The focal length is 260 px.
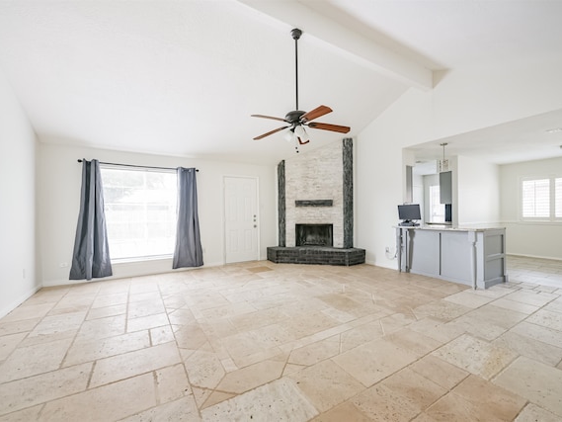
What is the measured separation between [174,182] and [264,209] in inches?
86.7

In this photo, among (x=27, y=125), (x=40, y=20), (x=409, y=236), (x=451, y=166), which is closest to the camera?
(x=40, y=20)

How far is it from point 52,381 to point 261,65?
12.3 ft

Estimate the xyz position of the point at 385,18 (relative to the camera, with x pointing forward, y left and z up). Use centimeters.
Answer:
(283, -117, 215)

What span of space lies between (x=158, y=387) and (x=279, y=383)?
84 cm

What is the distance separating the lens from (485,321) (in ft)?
8.80

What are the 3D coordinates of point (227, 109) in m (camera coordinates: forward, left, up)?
(4.19, 0.85, 1.64)

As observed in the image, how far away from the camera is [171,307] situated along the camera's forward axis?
3401mm

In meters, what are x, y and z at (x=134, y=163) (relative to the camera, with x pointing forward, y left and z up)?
(5.21, 2.88, 0.94)

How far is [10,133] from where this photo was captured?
11.1 feet

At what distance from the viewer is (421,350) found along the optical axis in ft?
7.11

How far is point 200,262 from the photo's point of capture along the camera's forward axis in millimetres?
5666

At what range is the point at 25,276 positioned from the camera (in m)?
3.86

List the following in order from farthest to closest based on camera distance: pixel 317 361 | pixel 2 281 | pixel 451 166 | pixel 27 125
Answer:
pixel 451 166, pixel 27 125, pixel 2 281, pixel 317 361

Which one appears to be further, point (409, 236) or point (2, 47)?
point (409, 236)

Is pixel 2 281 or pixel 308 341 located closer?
pixel 308 341

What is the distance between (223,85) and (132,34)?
1.19 metres

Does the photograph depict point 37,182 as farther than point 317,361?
Yes

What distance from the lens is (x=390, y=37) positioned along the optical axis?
318 cm

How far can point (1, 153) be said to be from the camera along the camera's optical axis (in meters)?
3.19

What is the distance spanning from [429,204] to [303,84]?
717 centimetres

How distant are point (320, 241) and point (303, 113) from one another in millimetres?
4181

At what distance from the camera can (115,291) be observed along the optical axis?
4.22 meters
